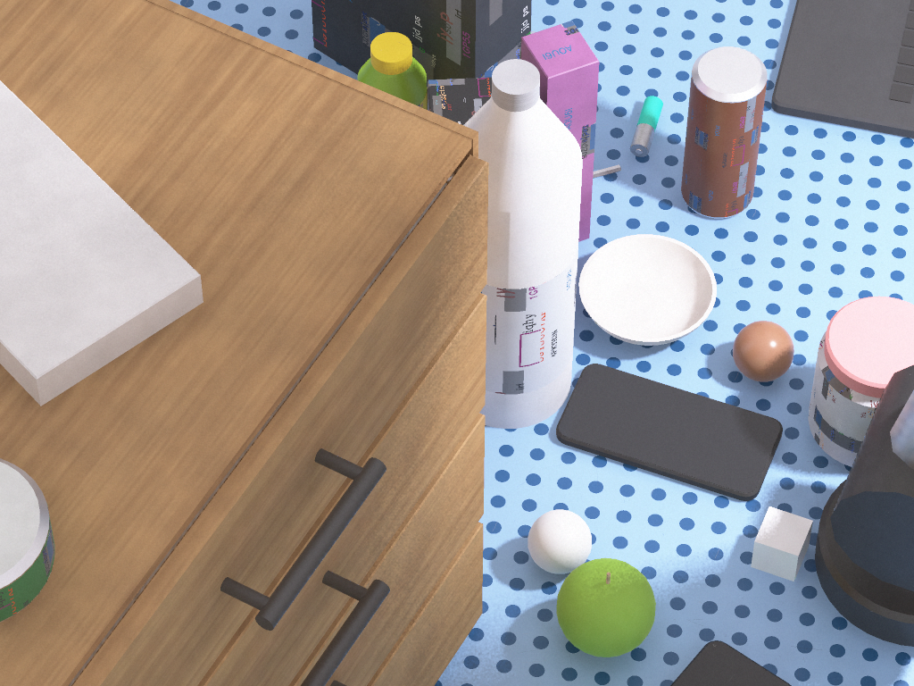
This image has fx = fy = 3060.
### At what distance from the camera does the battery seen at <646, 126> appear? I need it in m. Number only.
2.27

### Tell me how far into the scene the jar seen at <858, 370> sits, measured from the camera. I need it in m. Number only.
2.03

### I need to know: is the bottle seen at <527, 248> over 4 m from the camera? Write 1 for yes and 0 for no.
0

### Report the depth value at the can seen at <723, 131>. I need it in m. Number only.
2.16

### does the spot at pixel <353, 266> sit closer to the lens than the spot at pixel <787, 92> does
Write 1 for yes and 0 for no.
1

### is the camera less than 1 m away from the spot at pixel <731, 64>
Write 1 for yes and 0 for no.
0

